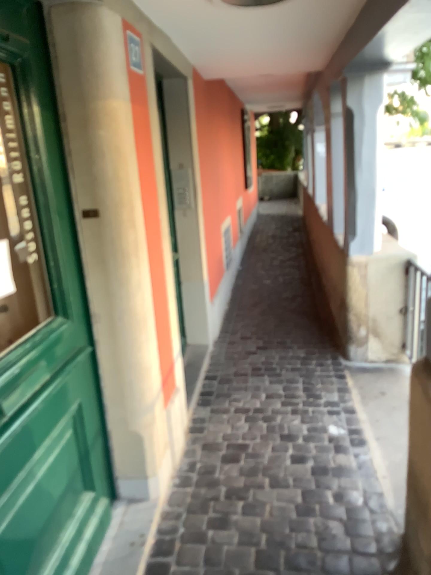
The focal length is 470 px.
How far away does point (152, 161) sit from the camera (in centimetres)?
209

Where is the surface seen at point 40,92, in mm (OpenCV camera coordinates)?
(-563, -620, 1499)

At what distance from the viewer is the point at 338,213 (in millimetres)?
3197

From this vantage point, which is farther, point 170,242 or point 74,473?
point 170,242

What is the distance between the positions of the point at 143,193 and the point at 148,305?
48cm

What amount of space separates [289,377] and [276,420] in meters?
0.53

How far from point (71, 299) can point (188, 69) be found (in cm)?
214

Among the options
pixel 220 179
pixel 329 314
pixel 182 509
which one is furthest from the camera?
pixel 220 179

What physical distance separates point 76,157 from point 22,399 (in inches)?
33.4

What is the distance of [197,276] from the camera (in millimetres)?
3480

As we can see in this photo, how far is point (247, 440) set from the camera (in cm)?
247

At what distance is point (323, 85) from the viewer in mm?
3814

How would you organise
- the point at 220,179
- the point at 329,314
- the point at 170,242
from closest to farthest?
1. the point at 170,242
2. the point at 329,314
3. the point at 220,179

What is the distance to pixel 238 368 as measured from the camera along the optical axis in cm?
331

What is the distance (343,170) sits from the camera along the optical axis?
307cm

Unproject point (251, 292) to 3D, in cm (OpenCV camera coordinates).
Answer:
(37, 6, 491)

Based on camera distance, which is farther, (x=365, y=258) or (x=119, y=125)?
(x=365, y=258)

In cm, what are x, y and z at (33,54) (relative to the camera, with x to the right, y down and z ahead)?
(-57, -73, 147)

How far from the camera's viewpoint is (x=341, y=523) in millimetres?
1875

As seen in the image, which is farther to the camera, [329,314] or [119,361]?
[329,314]

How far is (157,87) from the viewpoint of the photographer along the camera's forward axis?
289cm

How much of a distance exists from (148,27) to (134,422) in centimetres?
174

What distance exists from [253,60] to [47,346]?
2.50 m
